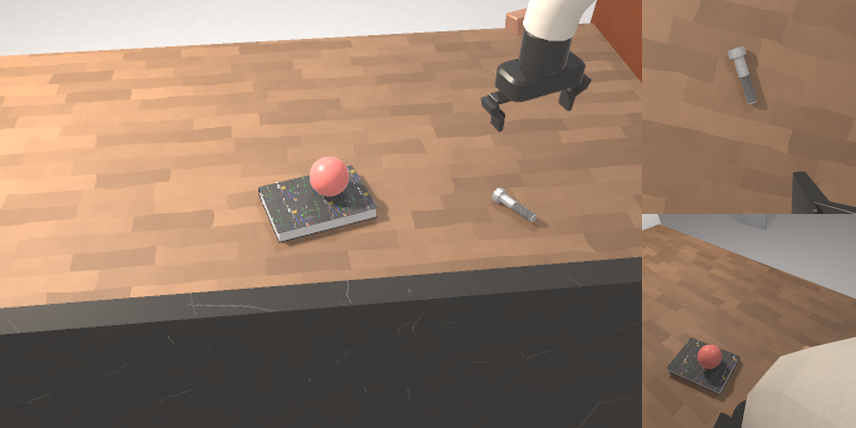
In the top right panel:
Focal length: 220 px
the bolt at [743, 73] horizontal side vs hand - Right.
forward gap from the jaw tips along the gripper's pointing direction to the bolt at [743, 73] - 8.4 inches.
